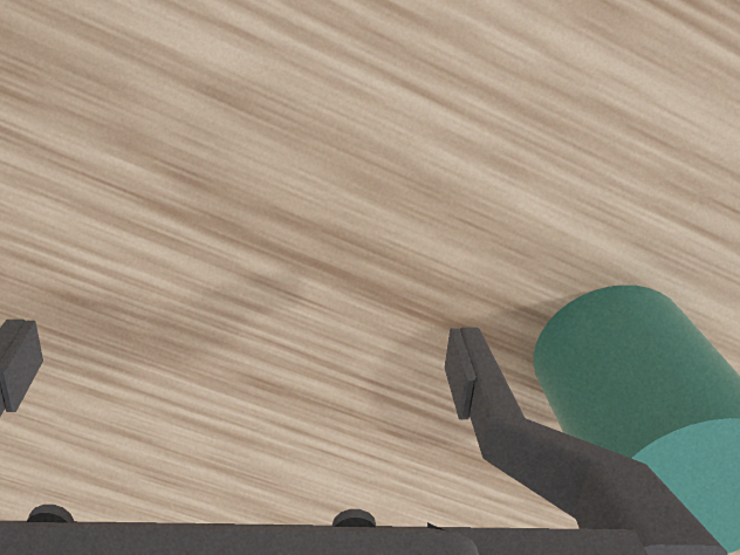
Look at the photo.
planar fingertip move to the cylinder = right 8.4 cm, down 1.2 cm
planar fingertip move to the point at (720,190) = right 10.9 cm, up 1.5 cm
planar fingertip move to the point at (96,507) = left 5.1 cm, down 8.7 cm
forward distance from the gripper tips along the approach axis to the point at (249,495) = 3.8 cm
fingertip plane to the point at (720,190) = 4.0 cm
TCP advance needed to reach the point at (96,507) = 3.8 cm
